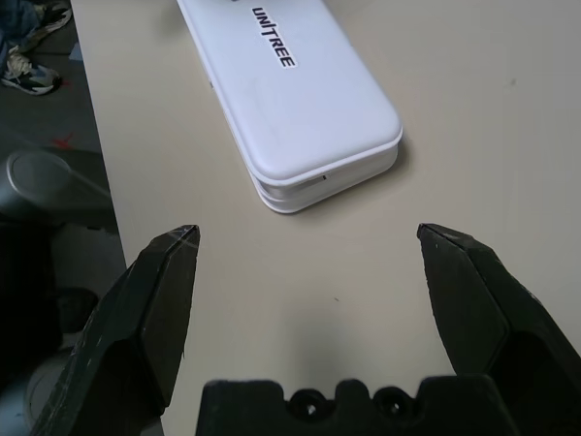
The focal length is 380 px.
> From where this photo was taken, how far away is point (156, 168)?
[A] 44.8 inches
[B] 20.6 inches
[C] 9.5 inches
[C]
> With point (332, 297) as zero, what's the depth of point (285, 45)?
[A] 0.7 inches
[B] 1.5 inches
[B]
> Is it more than 18 inches from the camera to point (453, 165)?
[A] Yes
[B] No
[B]
> I want to know how far point (350, 323) is from the camera.
[A] 7.6 inches
[B] 14.1 inches
[A]
> is point (286, 268) closer than 11 inches to the camera
[A] No
[B] Yes
[B]
> Work out how far point (352, 347) is from the camera's viewpoint.
[A] 7.5 inches
[B] 2.1 inches
[C] 1.1 inches
[D] 4.0 inches
[A]
